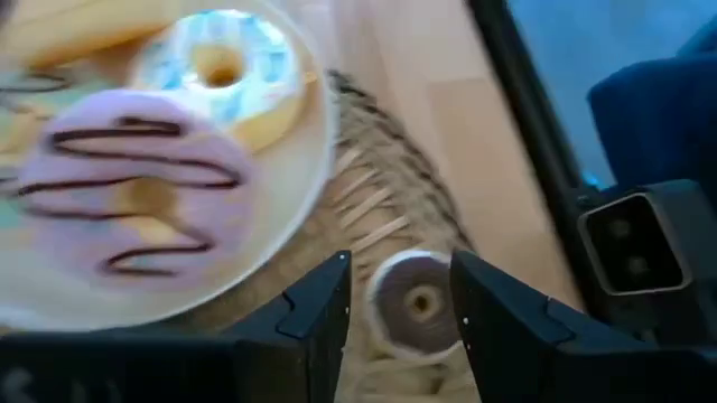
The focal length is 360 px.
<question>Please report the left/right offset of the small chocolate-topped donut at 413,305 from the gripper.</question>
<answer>0.5 inches right</answer>
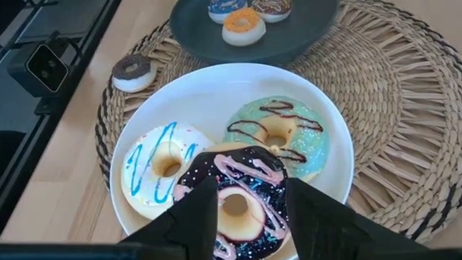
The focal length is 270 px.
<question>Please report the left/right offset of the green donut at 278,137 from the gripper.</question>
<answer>1.2 inches right</answer>
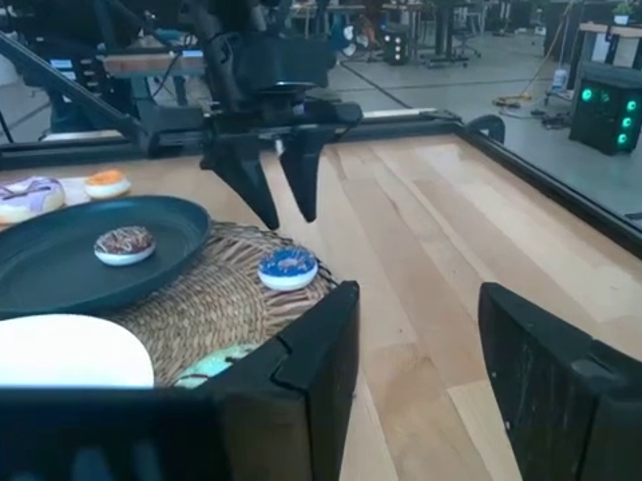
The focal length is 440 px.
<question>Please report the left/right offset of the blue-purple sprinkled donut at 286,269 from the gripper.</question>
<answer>3.4 inches left</answer>
